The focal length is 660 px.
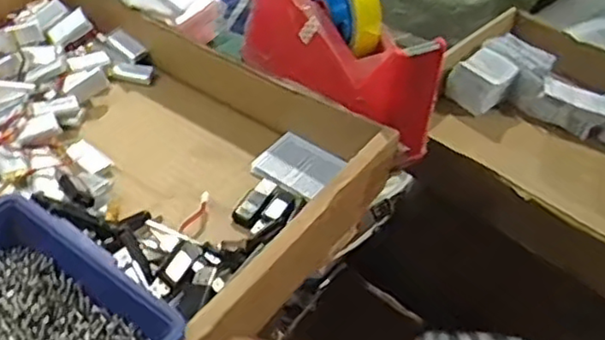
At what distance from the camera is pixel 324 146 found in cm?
53.7

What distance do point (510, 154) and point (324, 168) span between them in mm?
374

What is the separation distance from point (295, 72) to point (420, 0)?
84.1 cm

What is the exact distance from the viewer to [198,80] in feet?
1.860

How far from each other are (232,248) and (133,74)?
22.7 cm

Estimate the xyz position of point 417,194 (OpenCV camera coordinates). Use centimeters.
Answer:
(13.6, 3.0, 83.6)

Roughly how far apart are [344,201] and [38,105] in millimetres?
254

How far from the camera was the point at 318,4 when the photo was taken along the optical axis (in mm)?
539

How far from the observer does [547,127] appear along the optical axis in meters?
0.888

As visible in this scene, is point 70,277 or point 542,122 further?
point 542,122

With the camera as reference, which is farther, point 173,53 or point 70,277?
point 173,53

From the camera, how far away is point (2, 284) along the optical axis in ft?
1.175

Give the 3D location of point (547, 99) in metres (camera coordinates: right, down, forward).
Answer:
(0.297, -0.087, 0.866)

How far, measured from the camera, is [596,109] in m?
0.892

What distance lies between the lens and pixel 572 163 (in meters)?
0.837

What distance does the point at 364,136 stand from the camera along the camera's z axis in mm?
506

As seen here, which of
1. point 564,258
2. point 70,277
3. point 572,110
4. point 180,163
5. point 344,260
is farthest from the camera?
point 344,260

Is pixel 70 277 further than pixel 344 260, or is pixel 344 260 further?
pixel 344 260

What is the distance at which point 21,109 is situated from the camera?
19.19 inches

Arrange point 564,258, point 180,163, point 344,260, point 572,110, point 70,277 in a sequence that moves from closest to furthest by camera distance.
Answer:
1. point 70,277
2. point 180,163
3. point 564,258
4. point 572,110
5. point 344,260

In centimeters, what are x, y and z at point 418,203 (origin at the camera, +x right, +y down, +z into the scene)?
(14.0, 4.1, 84.7)

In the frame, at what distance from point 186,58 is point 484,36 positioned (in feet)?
1.770

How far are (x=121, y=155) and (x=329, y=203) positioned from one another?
0.179 meters
